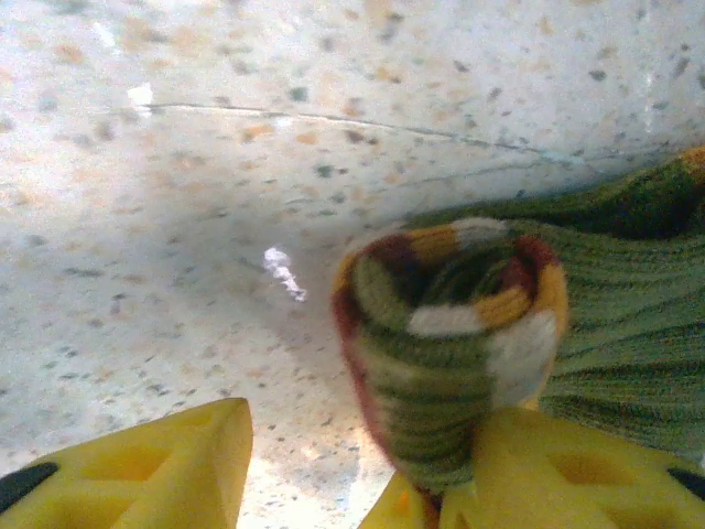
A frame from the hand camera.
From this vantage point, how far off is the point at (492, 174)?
3.1 inches
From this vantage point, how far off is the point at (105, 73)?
2.5 inches
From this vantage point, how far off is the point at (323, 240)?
3.4 inches
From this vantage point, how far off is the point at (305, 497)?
6.7 inches
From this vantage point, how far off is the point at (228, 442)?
3.1 inches
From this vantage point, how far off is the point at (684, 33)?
2.6 inches
